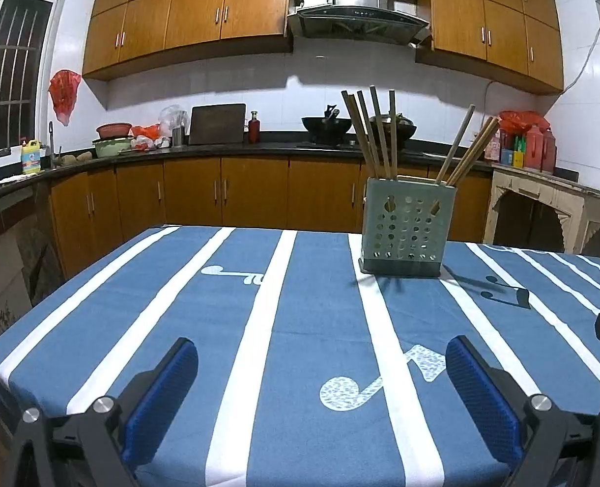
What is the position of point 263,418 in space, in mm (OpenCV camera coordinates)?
(-30, 131, 199)

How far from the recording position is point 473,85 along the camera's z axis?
1799 millimetres

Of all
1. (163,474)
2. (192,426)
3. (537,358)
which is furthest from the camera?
(537,358)

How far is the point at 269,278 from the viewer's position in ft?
1.39

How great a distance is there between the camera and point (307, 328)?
1.027 feet

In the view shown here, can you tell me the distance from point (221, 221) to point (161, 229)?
1126 millimetres

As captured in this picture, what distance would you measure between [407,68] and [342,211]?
1.24 meters

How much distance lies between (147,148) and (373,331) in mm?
2231

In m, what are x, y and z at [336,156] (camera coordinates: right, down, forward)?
(0.191, -0.462, 1.553)

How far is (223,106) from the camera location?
2008mm

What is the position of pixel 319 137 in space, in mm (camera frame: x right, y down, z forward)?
(109, -649, 1758)

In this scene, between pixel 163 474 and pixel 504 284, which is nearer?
pixel 163 474

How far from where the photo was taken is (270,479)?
5.87 inches

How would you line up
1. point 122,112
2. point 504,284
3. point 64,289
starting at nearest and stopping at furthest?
1. point 64,289
2. point 504,284
3. point 122,112

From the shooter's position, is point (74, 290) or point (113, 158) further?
point (113, 158)

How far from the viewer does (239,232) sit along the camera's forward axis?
2.024 feet

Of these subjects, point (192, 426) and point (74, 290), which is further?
point (74, 290)

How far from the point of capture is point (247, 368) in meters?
0.25

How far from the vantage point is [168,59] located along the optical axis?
1793 mm

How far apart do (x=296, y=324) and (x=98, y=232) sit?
175.5cm

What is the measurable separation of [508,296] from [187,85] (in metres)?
2.41

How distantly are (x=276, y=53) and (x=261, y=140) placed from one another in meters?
0.68

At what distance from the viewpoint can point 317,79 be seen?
1.93 m
